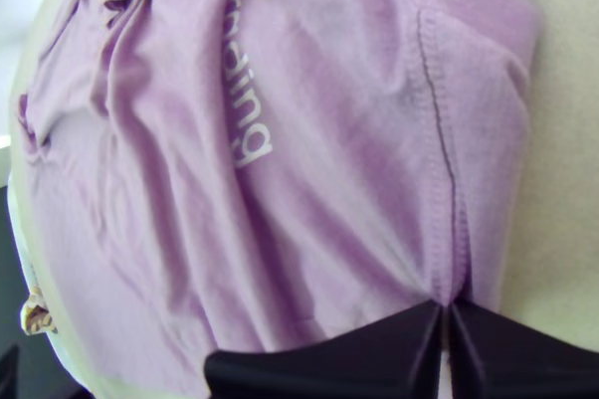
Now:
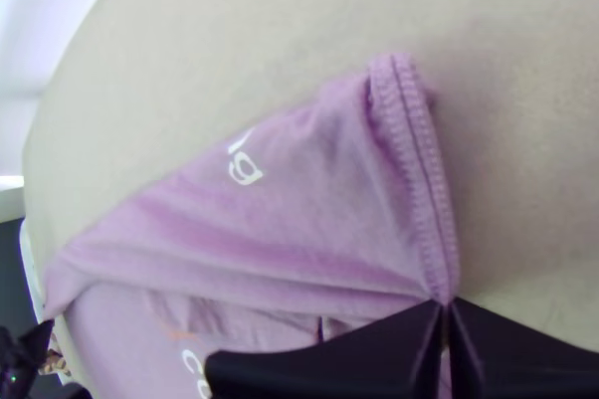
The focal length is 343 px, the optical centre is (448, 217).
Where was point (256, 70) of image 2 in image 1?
out of view
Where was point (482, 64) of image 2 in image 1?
out of view
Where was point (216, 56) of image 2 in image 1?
out of view
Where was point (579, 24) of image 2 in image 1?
out of view
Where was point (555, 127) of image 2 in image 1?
out of view
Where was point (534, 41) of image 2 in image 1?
out of view
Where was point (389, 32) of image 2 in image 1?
out of view
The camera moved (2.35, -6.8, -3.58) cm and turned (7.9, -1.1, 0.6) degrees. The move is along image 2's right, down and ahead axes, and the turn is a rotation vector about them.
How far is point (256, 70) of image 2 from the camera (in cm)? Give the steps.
Match in image 1: out of view, so can't triangulate
Estimated depth ≈ 12.5 cm
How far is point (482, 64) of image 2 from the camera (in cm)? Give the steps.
Match in image 1: out of view, so can't triangulate
Estimated depth ≈ 11.2 cm
